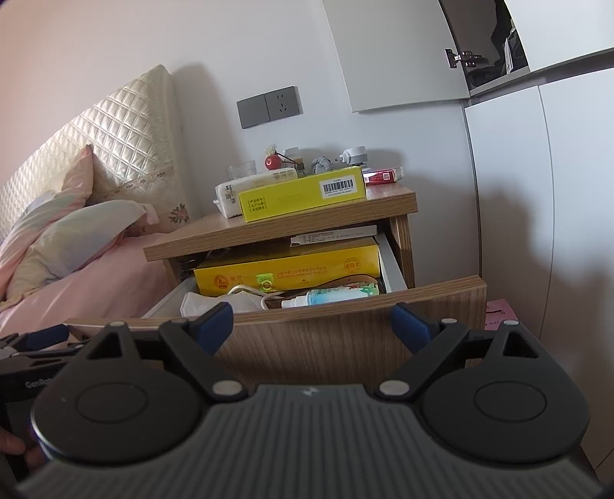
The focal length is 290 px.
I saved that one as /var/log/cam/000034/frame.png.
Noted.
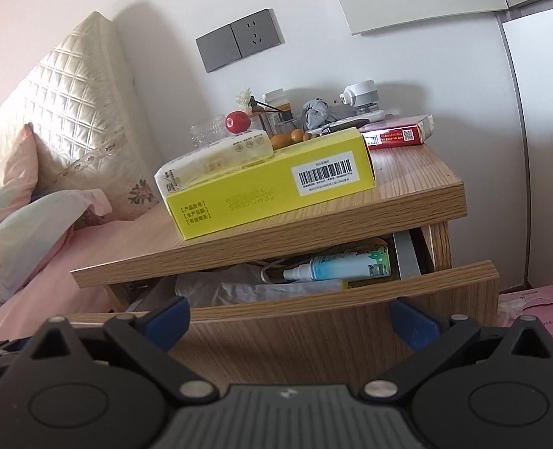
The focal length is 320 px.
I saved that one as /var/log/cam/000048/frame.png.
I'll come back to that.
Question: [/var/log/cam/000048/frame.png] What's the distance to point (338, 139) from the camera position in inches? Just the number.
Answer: 8.5

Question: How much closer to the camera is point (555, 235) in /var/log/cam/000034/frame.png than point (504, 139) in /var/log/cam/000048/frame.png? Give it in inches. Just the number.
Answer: 5.4

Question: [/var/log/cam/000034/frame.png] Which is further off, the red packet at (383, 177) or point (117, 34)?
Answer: point (117, 34)

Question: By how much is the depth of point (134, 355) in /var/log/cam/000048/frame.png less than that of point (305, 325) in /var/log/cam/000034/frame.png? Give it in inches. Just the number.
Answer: 3.0

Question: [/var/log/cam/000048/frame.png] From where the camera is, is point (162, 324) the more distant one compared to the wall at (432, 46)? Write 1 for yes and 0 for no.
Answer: 0

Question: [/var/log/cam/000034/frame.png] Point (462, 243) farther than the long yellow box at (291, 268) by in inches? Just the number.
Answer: 15.7

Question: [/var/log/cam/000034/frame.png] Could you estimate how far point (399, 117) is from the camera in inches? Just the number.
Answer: 28.5

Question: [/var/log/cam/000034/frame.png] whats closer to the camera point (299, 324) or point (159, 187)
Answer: point (299, 324)

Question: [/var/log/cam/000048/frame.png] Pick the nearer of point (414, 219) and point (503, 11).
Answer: point (414, 219)

